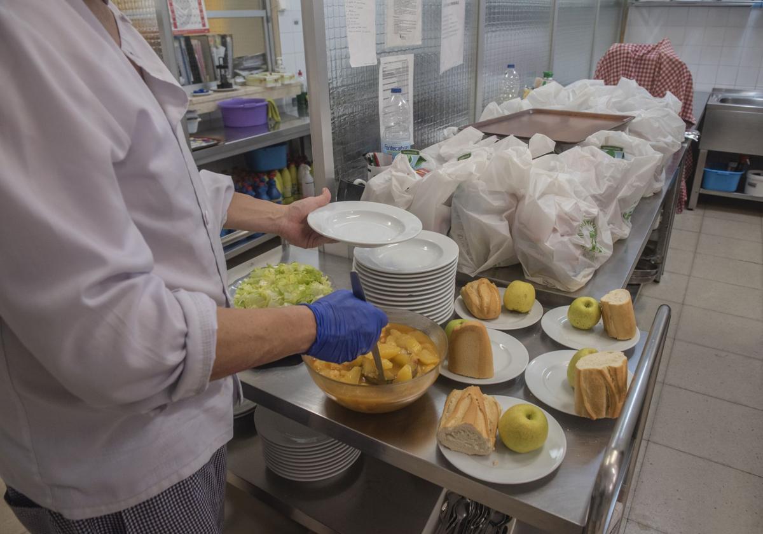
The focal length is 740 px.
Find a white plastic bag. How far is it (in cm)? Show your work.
Location: (560, 231)
Endpoints: (545, 170), (573, 289)
Apparent size = sqrt((573 - 545)^2 + (289 - 170)^2) = 122 px
True size: about 29.4 cm
Depth = focal length * true size / apparent size = 740 * 29.4 / 122 = 178.3 cm
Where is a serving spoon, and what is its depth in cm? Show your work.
Location: (374, 346)
Endpoints: (353, 271), (381, 383)
Apparent size = sqrt((381 - 353)^2 + (383 - 271)^2) = 115 px
True size: about 20.2 cm
Depth = focal length * true size / apparent size = 740 * 20.2 / 115 = 130.0 cm
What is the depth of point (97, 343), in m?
0.968
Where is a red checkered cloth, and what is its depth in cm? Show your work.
Location: (655, 81)
Endpoints: (632, 44), (685, 205)
Apparent size = sqrt((685 - 632)^2 + (205 - 44)^2) = 169 px
True size: about 81.7 cm
Depth = focal length * true size / apparent size = 740 * 81.7 / 169 = 357.7 cm
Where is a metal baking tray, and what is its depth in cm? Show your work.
Location: (552, 123)
Endpoints: (472, 126), (632, 119)
Apparent size = sqrt((632 - 472)^2 + (126 - 119)^2) = 160 px
True size: about 55.2 cm
Depth = focal length * true size / apparent size = 740 * 55.2 / 160 = 255.3 cm
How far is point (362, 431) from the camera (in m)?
1.338
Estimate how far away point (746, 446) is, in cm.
240.6
